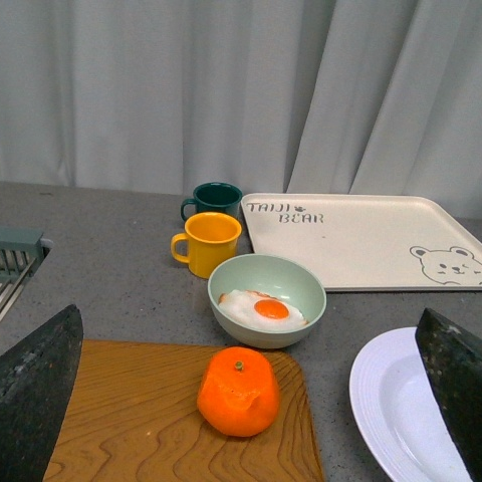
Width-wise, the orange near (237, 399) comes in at 7 centimetres.
